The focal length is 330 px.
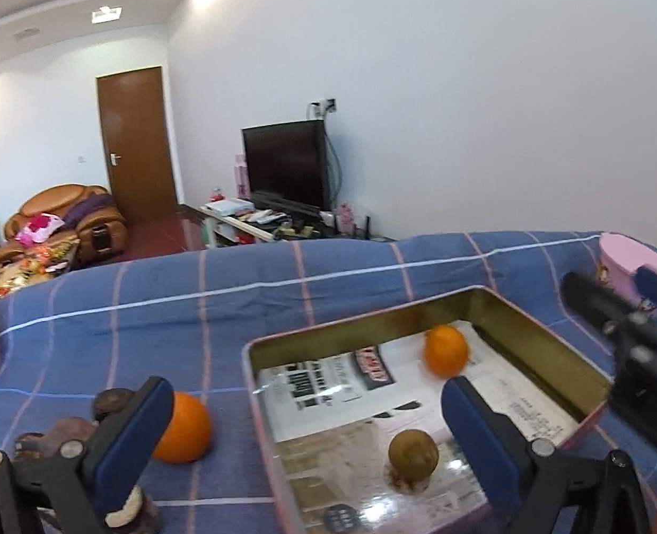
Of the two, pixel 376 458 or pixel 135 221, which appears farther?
pixel 135 221

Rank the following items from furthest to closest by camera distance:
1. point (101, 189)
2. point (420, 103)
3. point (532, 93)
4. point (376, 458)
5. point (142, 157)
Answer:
point (142, 157), point (101, 189), point (420, 103), point (532, 93), point (376, 458)

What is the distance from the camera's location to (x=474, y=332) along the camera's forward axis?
0.264 metres

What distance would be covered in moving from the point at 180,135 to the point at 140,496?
409.9 centimetres

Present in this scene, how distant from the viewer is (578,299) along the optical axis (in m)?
0.110

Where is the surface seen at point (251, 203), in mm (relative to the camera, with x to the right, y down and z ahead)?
(-496, -418, 2048)

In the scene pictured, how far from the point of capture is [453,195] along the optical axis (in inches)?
45.41

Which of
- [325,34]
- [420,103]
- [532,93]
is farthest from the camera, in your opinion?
[325,34]

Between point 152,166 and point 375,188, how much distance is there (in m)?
3.400

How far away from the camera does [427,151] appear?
118.2cm

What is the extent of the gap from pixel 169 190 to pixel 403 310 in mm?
4322

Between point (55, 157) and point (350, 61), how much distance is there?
364.0 cm

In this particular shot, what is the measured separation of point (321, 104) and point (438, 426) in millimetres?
1633

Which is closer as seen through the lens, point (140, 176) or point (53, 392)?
point (53, 392)

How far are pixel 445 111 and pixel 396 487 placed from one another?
1.220m

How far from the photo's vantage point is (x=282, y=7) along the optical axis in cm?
148.6

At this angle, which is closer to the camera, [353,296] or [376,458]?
[376,458]

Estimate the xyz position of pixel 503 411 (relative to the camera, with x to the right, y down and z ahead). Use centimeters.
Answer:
(12.3, 9.7, 18.4)

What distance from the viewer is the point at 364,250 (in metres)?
0.300

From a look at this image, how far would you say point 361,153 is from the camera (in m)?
1.451

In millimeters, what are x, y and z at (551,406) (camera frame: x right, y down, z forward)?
(162, 95, 176)

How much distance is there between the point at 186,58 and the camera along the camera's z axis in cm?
275.4

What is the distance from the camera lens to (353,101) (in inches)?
54.21
